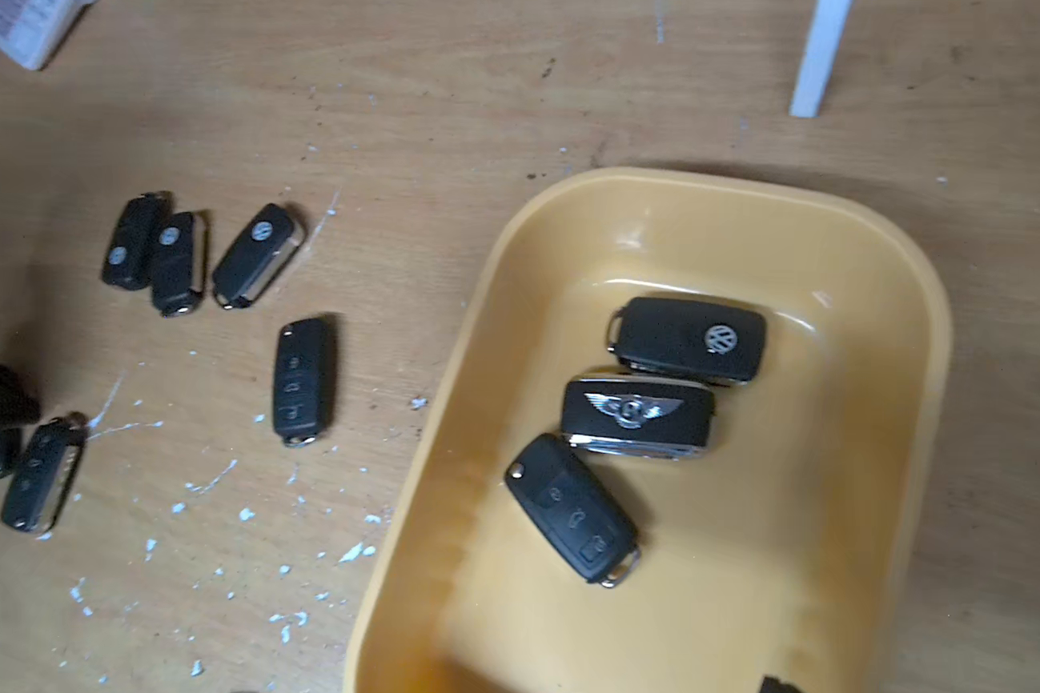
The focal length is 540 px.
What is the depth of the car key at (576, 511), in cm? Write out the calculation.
Real size ≈ 3.3 cm
Opposite edges: (546, 537), (604, 488)
Size in the image = √((604 - 546)² + (537 - 488)²) = 76 px
Depth = focal length × real size / size in the image = 540 × 3.3 / 76 = 23.4 cm
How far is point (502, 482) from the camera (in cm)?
26.3
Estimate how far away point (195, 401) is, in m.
0.341
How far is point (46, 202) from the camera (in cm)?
44.2
